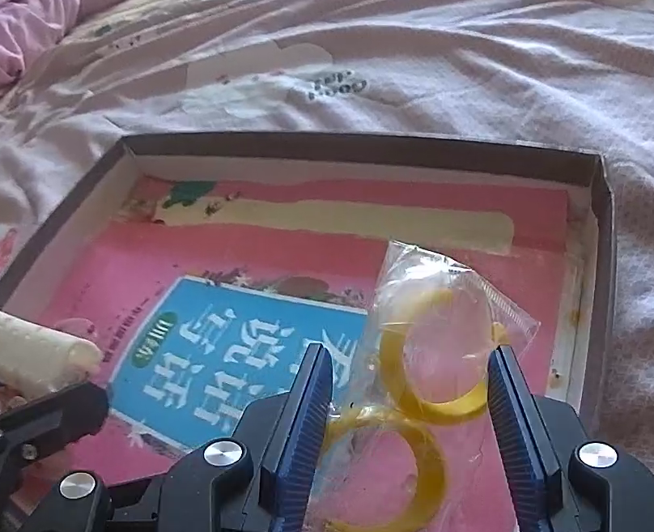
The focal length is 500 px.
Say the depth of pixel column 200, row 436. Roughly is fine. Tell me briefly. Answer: Maybe 19 cm.
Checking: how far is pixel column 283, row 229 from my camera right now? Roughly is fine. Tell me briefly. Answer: I'd estimate 26 cm.
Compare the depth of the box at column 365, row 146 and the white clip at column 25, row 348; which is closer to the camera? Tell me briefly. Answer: The white clip, I think.
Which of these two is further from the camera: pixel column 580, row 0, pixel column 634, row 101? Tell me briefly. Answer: I'd go with pixel column 580, row 0.
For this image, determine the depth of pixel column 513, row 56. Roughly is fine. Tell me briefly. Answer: Roughly 30 cm.
